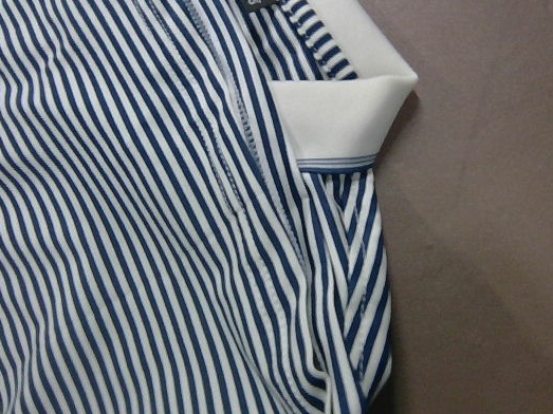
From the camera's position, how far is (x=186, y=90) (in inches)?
8.55

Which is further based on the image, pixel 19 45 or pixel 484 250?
pixel 19 45

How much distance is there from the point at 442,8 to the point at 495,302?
124 mm

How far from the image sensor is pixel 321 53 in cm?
20.6

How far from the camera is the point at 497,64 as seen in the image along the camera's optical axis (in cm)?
19.5

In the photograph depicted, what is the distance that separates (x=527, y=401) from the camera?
17.5cm

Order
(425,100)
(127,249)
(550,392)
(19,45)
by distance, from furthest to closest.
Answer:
(19,45)
(127,249)
(425,100)
(550,392)

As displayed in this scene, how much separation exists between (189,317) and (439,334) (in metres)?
0.10

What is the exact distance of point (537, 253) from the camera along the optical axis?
0.595 feet

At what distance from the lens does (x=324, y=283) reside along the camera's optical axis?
0.19 m

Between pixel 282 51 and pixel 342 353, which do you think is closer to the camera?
pixel 342 353

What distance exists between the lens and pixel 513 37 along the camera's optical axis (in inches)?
7.67

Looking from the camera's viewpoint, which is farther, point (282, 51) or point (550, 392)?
point (282, 51)

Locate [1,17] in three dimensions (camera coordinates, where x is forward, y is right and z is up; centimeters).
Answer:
(25.4, -14.0, 9.7)

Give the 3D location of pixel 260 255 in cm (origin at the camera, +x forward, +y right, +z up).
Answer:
(19.8, -0.6, -1.9)

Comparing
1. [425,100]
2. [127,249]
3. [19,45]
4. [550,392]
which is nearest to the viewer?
[550,392]

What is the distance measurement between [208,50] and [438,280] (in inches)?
5.43

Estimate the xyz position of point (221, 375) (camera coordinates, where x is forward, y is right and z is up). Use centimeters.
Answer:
(20.0, -2.2, -6.8)

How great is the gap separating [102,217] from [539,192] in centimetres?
18.6

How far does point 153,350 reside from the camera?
0.21 m

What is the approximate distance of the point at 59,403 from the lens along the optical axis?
217 mm

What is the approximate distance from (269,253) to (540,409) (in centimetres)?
11.4

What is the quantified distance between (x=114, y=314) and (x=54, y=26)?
14.3 centimetres
